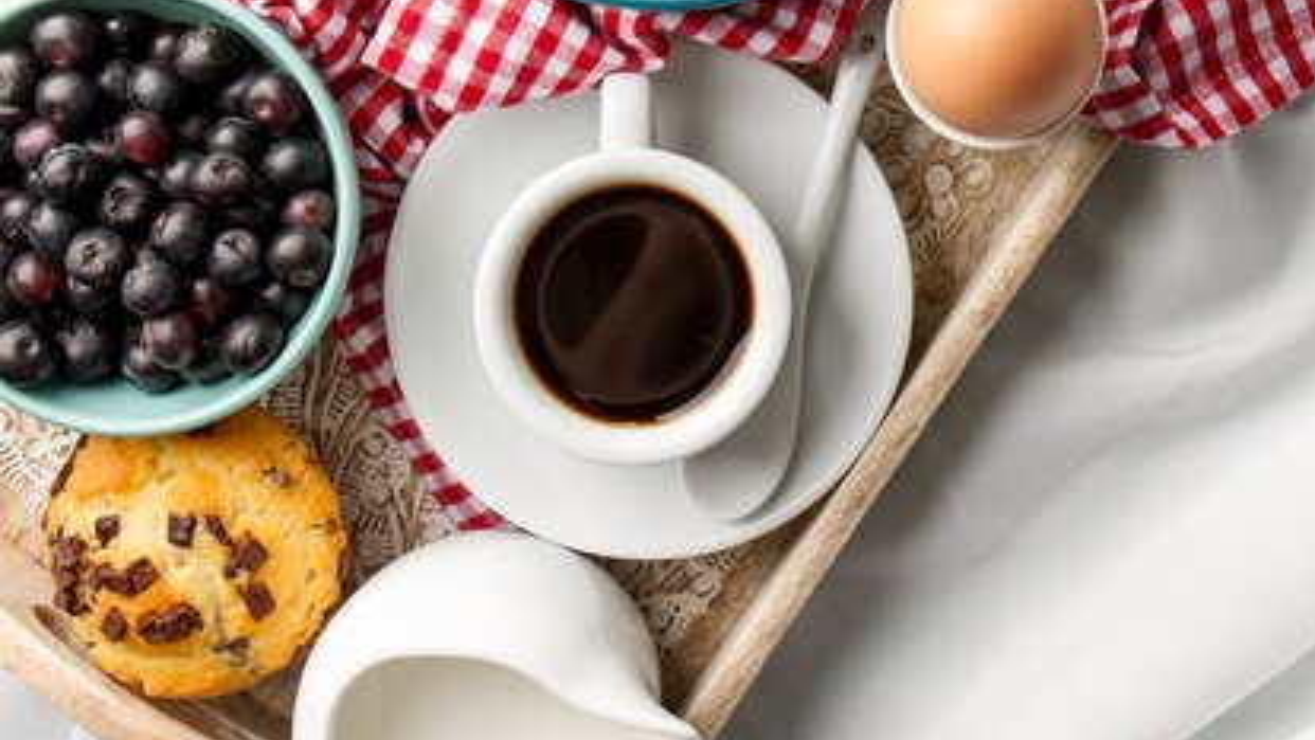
### the depth at point (1021, 395)? Measure in centimetres. Digits only.
78.8

### Quick one: depth of the white coffee cup seen at (671, 179)? Measure in centimetres. Digits only.
70.4

### How far into the scene is the white saucer seen at (770, 173), counting from the camera? Measure in centimetres. Digits only.
73.3

